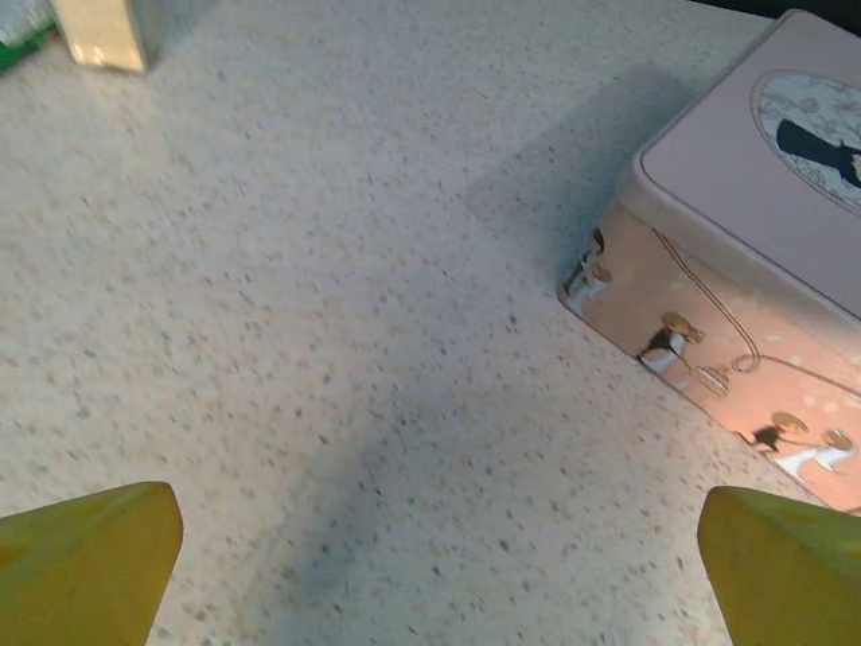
What's the remaining forward stroke to the pink tin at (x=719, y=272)?
12.1 centimetres in the pointing direction.
how much to nudge the hand left or right for the pink tin
Around 10.7 centimetres to the right.
